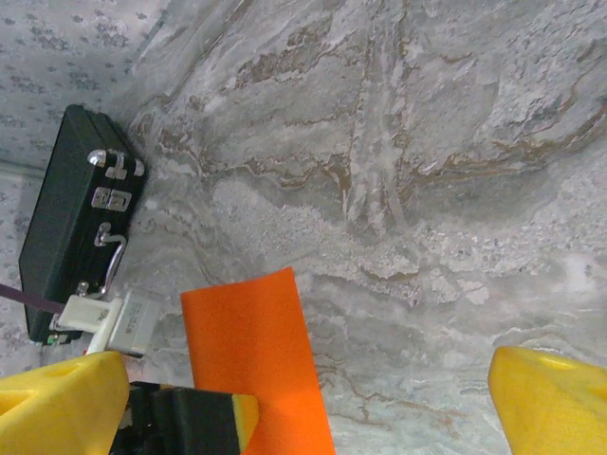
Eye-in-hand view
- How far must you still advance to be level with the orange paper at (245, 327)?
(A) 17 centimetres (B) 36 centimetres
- A
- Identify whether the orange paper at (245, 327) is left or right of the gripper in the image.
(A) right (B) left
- B
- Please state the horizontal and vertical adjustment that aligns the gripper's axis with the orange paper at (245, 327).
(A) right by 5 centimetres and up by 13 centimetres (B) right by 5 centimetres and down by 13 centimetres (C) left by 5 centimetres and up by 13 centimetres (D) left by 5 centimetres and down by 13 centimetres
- D
